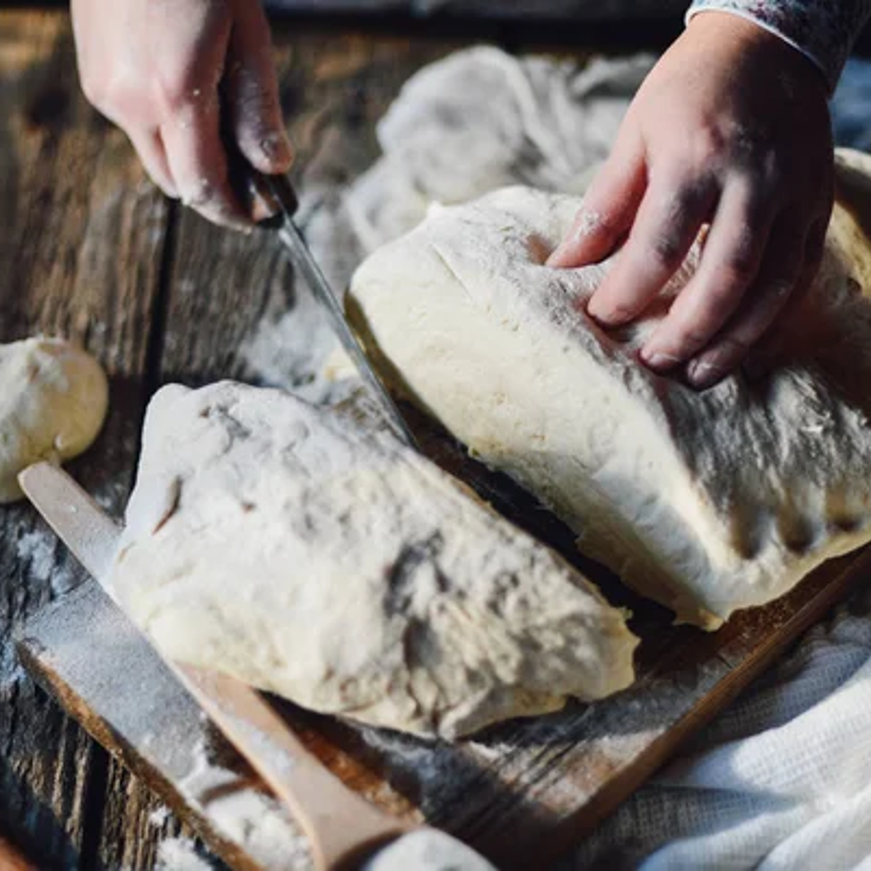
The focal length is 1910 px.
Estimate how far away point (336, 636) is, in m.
0.663
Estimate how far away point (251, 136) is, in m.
0.764
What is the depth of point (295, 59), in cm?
107.4
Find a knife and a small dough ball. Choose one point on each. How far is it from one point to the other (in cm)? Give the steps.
Knife: pixel (310, 271), depth ≈ 78.8 cm
Small dough ball: pixel (3, 412), depth ≈ 82.6 cm
Offset across the image ≈ 14.8 cm
Depth offset = 82.6 - 78.8 = 3.8 cm
Total distance = √(offset across the image² + depth offset²) = √(14.8² + 3.8²) = 15.3 cm
